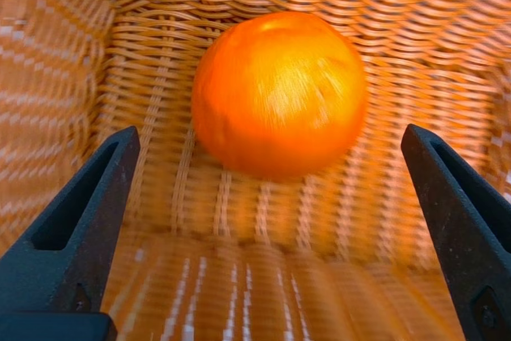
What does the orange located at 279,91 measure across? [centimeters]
About 7.6 cm.

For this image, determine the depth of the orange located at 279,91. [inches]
About 5.7 in.

